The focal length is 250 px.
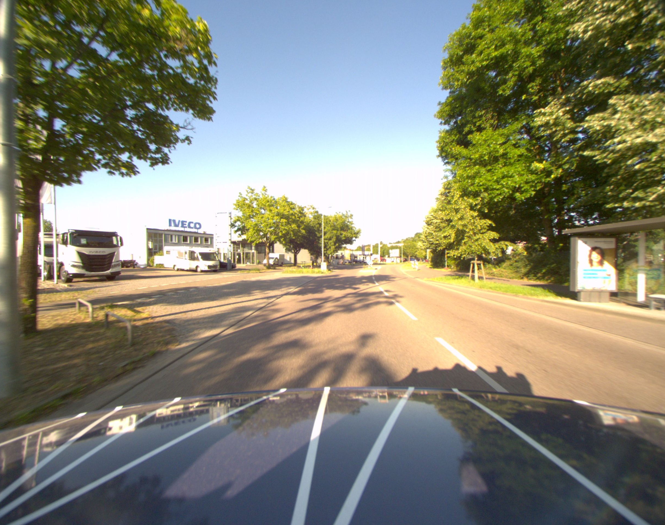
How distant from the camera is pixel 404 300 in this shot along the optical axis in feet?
33.4

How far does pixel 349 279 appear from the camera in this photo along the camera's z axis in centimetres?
2071

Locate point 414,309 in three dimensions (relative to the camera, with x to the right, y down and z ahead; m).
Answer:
(2.75, 1.57, 8.44)

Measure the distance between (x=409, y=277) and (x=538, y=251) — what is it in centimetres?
1017

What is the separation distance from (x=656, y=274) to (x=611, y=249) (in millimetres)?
5700

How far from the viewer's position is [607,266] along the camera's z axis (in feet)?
27.6

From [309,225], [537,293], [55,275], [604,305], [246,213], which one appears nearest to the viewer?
[604,305]

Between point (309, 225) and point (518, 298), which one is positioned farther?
point (309, 225)

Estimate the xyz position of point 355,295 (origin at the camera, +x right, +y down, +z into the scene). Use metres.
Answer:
(1.07, 1.53, 11.46)

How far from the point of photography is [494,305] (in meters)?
9.44

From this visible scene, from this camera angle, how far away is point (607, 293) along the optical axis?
842cm

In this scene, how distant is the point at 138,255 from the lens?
3690 centimetres

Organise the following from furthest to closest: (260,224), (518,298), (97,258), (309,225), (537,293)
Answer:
(309,225) → (260,224) → (97,258) → (537,293) → (518,298)

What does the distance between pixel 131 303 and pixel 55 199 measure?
10.2 m

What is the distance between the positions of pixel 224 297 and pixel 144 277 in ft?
43.6

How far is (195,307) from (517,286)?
1636cm

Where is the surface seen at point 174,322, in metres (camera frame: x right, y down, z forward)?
(-4.23, 1.60, 6.56)

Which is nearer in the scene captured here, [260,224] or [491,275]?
[491,275]

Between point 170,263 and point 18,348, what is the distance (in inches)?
1088

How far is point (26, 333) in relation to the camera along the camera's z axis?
174 inches

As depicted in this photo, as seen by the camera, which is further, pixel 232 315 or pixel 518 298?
pixel 518 298

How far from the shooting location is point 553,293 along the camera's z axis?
36.4 feet

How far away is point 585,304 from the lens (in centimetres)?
843
